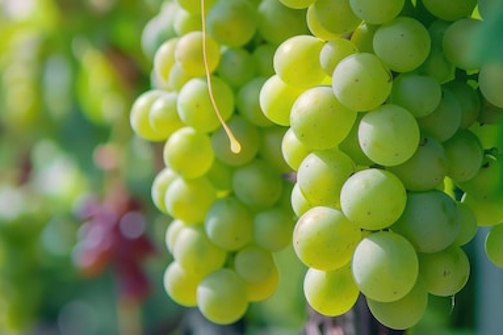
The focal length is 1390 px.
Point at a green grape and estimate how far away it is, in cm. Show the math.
Pixel: (385, 266)
Edge pixels: (378, 231), (392, 300)
Apparent size = √((392 - 378)² + (300 - 231)²) = 70 px
Physical size ≈ 1.9 cm
Depth = focal length · physical size / apparent size = 1390 · 1.9 / 70 = 37.7 cm
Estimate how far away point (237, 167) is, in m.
0.455
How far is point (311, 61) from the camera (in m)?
0.408
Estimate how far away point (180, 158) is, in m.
0.452
